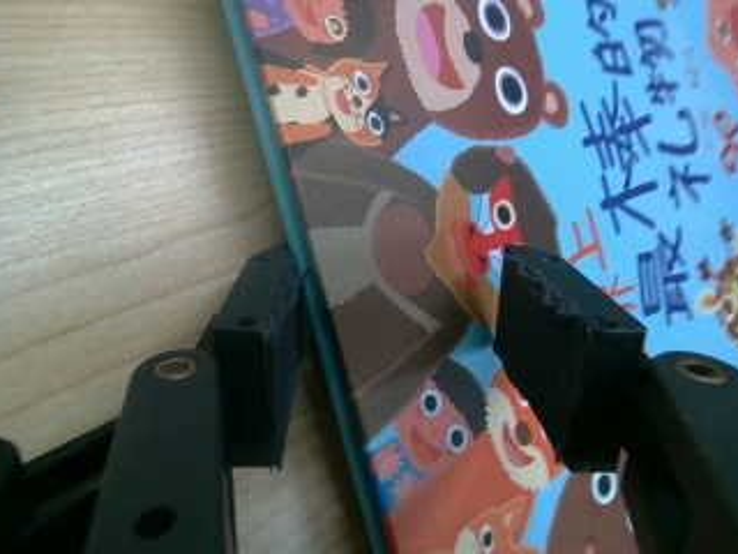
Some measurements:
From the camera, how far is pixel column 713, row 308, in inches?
Around 7.5 inches.

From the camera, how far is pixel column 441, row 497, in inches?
Around 3.9 inches.

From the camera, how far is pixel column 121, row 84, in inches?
Around 3.9 inches.

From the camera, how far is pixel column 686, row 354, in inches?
Around 2.9 inches.

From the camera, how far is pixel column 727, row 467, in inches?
Around 2.1 inches.

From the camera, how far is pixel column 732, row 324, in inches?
Around 7.8 inches.

